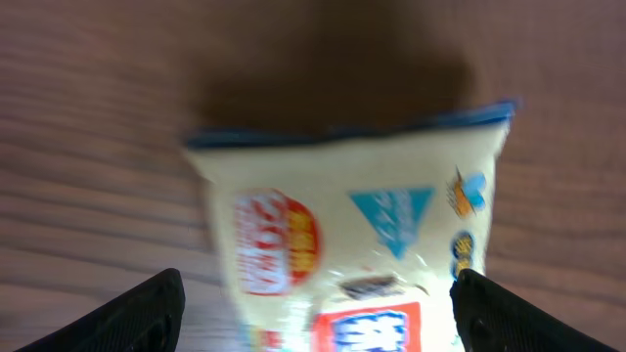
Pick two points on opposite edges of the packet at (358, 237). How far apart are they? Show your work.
True size ≈ 11.8 cm
Endpoints: (220, 251), (489, 225)
Size in pixels = √((489 − 220)² + (251 − 225)²) = 270 px
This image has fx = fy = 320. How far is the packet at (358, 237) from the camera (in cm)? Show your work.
Distance = focal length × true size ÷ size in pixels = 320 × 11.8 ÷ 270 = 14.0 cm
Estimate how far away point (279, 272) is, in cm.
13.3
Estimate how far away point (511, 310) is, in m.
0.07
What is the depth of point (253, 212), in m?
0.13
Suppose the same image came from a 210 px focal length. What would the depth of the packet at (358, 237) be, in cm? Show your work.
Distance = focal length × true size ÷ size in pixels = 210 × 11.8 ÷ 270 = 9.2 cm
